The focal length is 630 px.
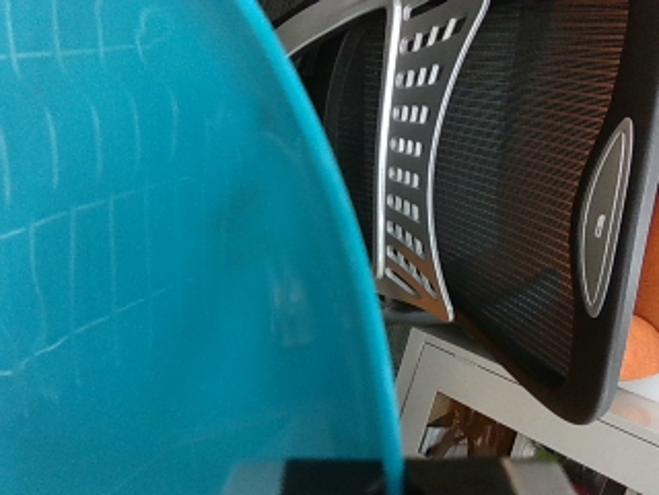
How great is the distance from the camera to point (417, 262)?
0.808m

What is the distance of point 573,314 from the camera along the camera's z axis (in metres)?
0.608

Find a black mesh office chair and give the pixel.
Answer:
[515,186]

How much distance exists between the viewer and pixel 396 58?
77.7 centimetres

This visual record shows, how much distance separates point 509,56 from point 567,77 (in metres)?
0.087

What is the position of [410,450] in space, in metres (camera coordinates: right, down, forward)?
(0.224, 0.648, 2.007)

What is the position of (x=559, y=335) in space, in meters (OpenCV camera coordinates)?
(0.228, 0.092, 0.658)

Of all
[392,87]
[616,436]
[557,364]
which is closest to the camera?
[557,364]

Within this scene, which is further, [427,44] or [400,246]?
[400,246]

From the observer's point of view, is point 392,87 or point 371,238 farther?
point 371,238

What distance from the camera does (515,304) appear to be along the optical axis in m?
0.706

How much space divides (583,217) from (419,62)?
293 millimetres

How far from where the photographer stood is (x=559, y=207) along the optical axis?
1.991ft

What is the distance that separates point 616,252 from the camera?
21.25 inches

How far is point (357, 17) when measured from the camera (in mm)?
827

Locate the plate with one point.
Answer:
(165,269)

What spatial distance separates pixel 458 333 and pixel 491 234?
1.346 meters

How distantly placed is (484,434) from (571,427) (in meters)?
0.385

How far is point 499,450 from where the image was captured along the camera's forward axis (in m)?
1.993
